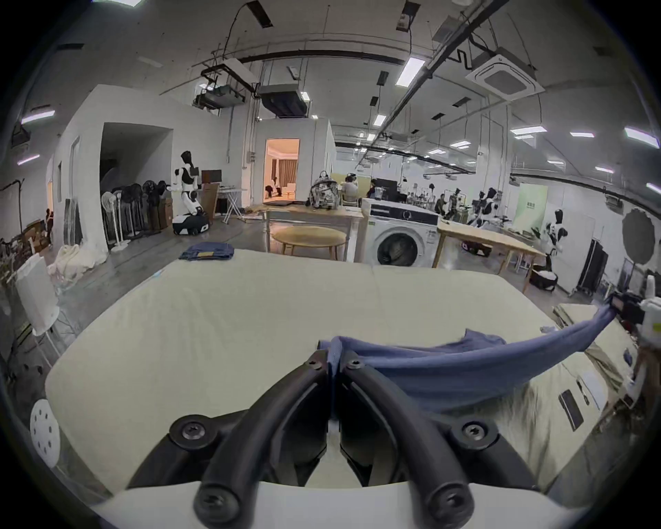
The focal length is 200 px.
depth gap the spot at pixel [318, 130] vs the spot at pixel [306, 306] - 15.2 feet
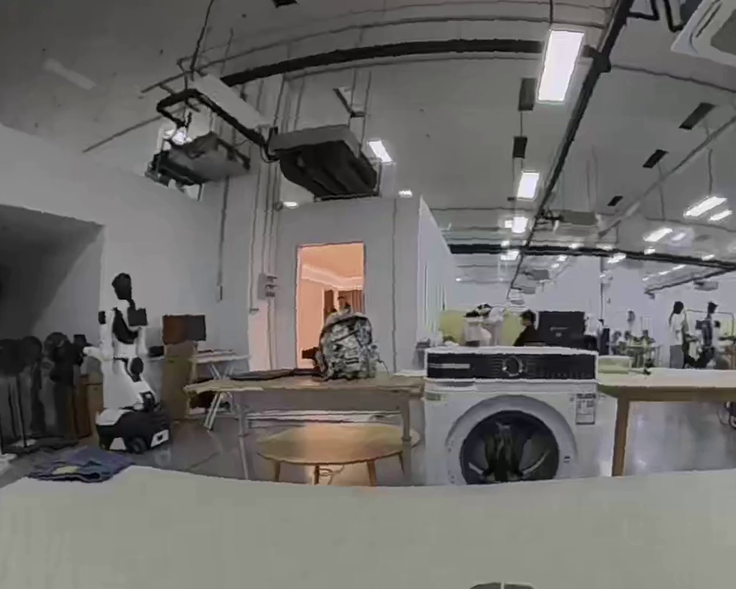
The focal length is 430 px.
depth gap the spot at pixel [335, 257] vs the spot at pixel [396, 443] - 17.8 feet
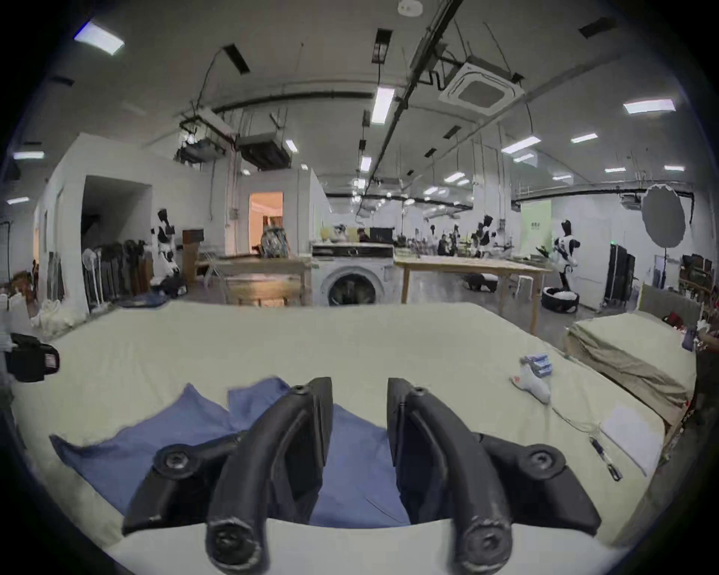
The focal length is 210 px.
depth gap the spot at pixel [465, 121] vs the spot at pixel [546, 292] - 7.8 feet
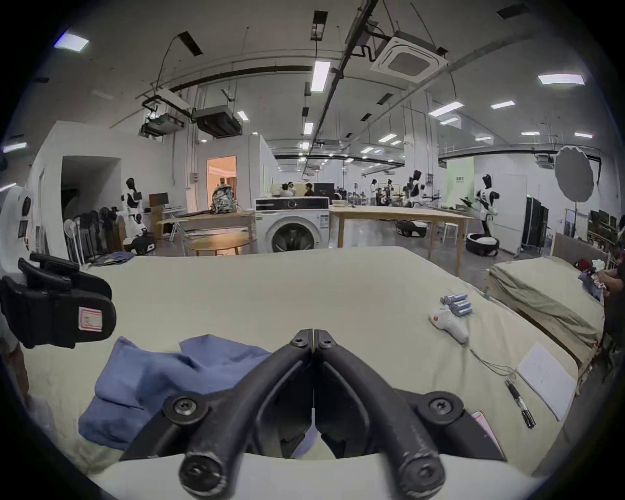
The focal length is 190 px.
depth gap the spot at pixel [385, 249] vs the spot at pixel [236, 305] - 1.7 feet
